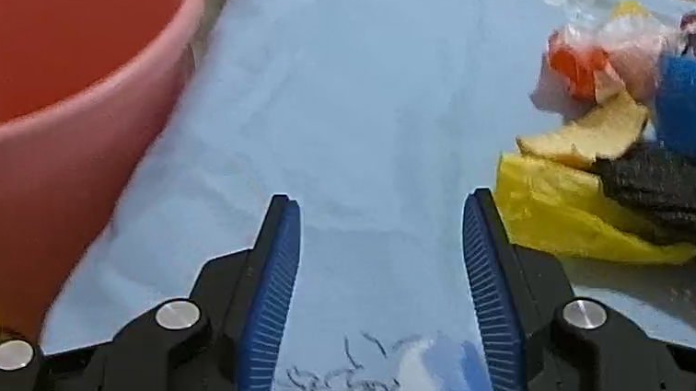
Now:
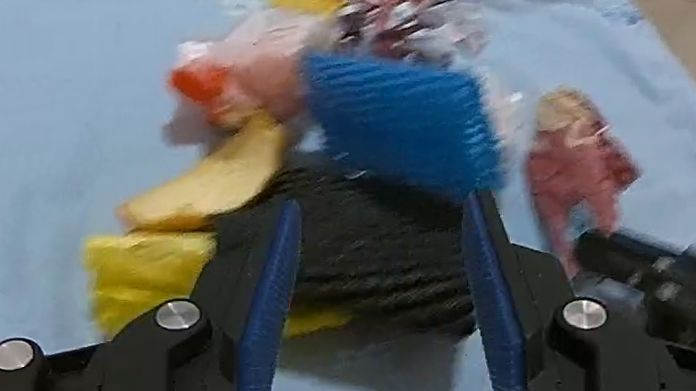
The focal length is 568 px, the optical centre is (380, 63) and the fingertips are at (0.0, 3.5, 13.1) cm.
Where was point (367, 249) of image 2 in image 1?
out of view
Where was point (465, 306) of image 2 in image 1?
out of view
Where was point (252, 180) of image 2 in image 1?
[616, 144]
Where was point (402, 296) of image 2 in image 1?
out of view
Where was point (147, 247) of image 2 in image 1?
[548, 171]
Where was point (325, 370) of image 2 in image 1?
[660, 301]
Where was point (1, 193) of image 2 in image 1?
[384, 114]
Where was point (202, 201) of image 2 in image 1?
[583, 149]
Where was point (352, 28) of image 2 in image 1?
[694, 44]
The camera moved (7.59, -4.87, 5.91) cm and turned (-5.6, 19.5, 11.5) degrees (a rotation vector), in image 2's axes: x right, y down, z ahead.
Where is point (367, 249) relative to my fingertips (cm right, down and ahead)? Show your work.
Same point in image 1: out of view, so can't triangulate
Depth: about 18.4 cm
Right of the camera: about -0.4 cm
Down from the camera: about 6.3 cm
Offset = (right, down, depth) - fingertips = (-0.4, 6.3, 18.4) - (0.0, 3.5, 13.1) = (-0.4, 2.8, 5.3) cm
Between the fingers? no
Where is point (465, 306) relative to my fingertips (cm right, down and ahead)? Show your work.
Same point in image 1: out of view, so can't triangulate
Depth: about 17.0 cm
Right of the camera: about 2.7 cm
Down from the camera: about 7.9 cm
Offset = (right, down, depth) - fingertips = (2.7, 7.9, 17.0) - (0.0, 3.5, 13.1) = (2.7, 4.4, 3.9) cm
Between the fingers? no
